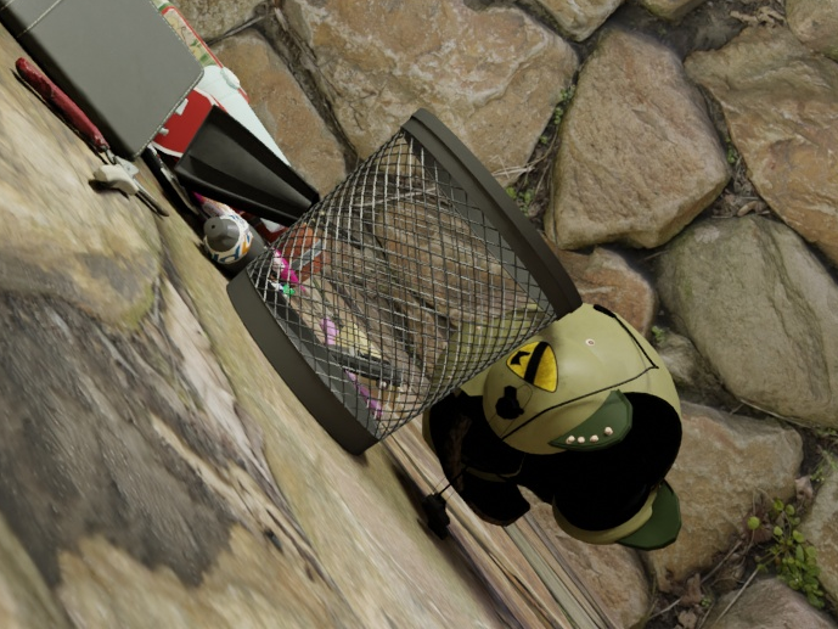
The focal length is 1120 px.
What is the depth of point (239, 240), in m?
1.257
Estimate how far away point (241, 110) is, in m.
1.288
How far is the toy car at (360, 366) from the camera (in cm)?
122.8
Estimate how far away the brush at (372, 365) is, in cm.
136.4
